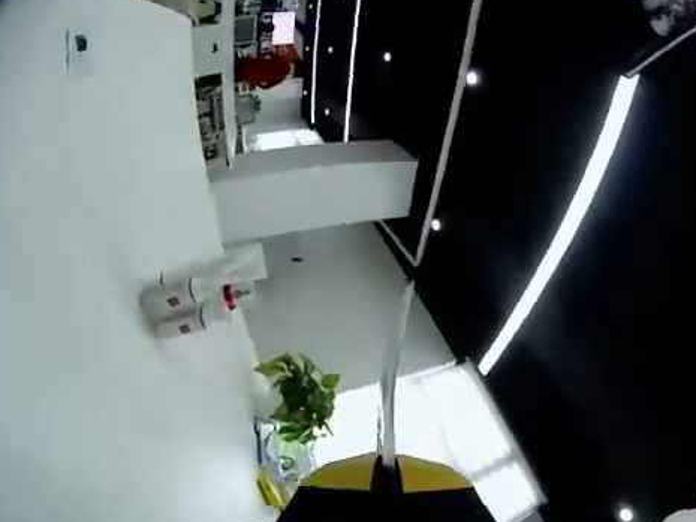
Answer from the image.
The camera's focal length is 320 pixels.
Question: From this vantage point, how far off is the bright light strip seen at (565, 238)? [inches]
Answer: The depth is 61.2 inches.

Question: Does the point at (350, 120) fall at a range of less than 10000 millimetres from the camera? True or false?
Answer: true

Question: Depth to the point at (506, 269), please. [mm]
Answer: 2697 millimetres from the camera.

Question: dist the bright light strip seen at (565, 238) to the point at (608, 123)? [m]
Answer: 0.759 metres

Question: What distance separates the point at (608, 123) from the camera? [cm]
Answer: That's 110.2 centimetres.

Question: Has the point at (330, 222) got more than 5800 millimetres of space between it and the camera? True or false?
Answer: false

